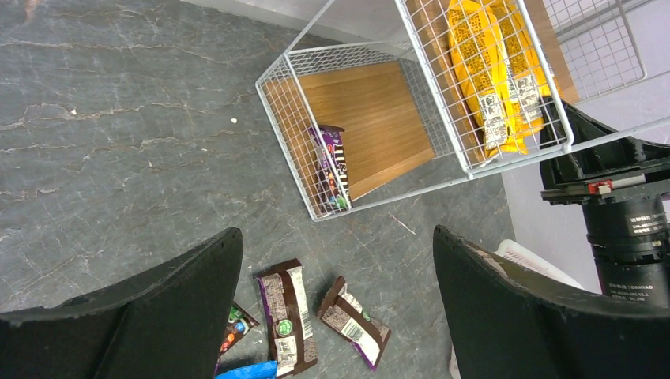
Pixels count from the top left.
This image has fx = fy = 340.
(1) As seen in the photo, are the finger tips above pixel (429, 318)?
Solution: Yes.
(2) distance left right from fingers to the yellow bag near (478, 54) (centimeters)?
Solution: For the fingers to line up with the yellow bag near (478, 54), the hand should shift 11 cm to the right.
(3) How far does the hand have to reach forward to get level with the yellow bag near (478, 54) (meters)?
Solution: Only counting the approach direction, the yellow bag near (478, 54) is forward of the fingertip plane by 0.16 m.
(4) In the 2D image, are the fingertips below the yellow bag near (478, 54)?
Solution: Yes.
